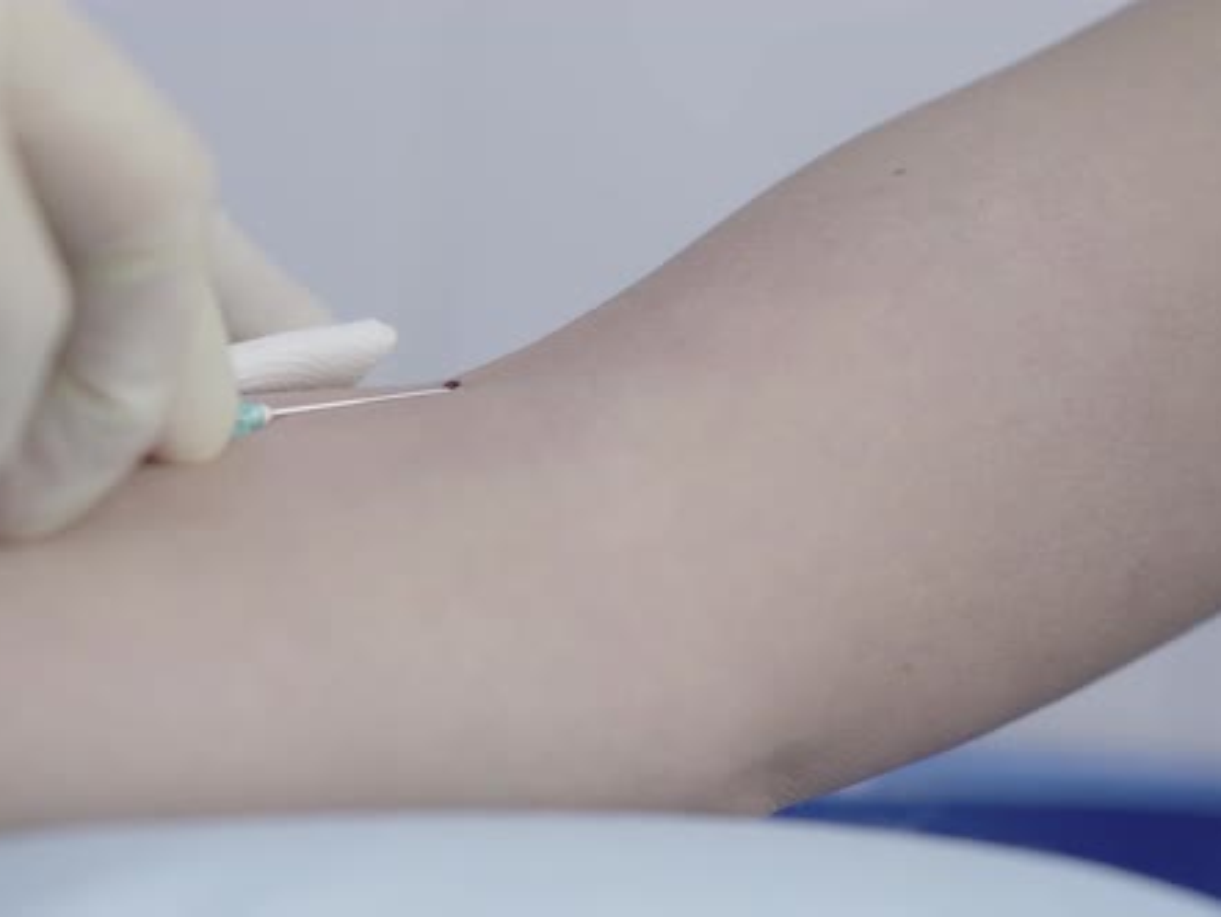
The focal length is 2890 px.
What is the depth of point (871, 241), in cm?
56.1
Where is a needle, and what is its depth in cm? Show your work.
Location: (269, 412)
Endpoints: (236, 421), (459, 385)
Size in the image = √((459 - 236)² + (421 - 385)²) = 226 px
Real size ≈ 4.1 cm
Depth = focal length × real size / size in the image = 2890 × 4.1 / 226 = 52.4 cm
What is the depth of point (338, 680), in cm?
48.4
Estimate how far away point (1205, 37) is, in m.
0.586
